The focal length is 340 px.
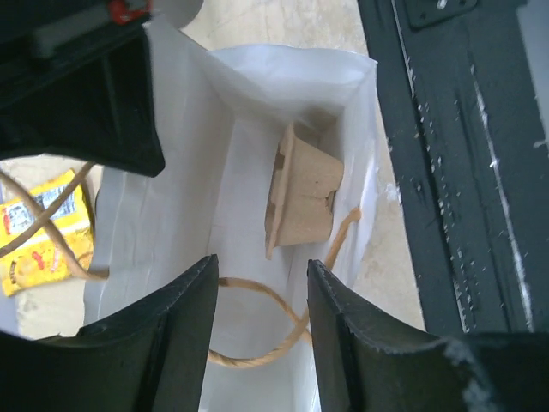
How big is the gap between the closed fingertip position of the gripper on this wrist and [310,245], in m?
0.14

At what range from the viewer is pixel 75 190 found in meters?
0.54

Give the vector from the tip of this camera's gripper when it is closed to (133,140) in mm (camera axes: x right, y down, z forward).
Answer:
(-64, -58, 15)

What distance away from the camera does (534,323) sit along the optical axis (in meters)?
0.34

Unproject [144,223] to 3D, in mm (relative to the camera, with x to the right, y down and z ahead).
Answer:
(-80, 9, 197)

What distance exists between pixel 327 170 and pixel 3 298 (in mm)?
684

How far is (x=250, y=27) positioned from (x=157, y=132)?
13.73 inches

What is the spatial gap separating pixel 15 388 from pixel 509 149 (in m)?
0.42

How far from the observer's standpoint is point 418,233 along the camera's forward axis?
0.39 meters

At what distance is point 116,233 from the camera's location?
0.18 meters

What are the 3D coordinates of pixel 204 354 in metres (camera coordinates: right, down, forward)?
(-0.026, 0.051, 0.117)

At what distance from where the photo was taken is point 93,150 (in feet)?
0.47

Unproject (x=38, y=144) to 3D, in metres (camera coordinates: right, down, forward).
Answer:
(-0.083, -0.022, 0.113)

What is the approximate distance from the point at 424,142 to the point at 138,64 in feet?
1.09

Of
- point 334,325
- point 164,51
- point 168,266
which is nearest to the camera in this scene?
point 334,325

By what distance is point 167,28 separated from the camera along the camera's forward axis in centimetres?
16.2

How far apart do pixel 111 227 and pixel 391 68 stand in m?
0.36

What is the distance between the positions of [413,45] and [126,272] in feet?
1.26

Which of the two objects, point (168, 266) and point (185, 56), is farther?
point (168, 266)

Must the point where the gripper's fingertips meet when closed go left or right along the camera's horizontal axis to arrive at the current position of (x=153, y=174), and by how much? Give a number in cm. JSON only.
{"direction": "left", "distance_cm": 6.2}

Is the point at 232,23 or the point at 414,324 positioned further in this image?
the point at 232,23

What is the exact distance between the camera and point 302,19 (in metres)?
0.43

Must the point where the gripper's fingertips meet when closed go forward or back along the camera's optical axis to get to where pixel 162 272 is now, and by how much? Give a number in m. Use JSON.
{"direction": "forward", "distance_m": 0.071}

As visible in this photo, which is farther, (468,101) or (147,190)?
(468,101)

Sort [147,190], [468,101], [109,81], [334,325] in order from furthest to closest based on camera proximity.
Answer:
[468,101], [147,190], [109,81], [334,325]

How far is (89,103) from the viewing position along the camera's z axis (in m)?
0.14

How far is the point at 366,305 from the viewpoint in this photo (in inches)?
3.60
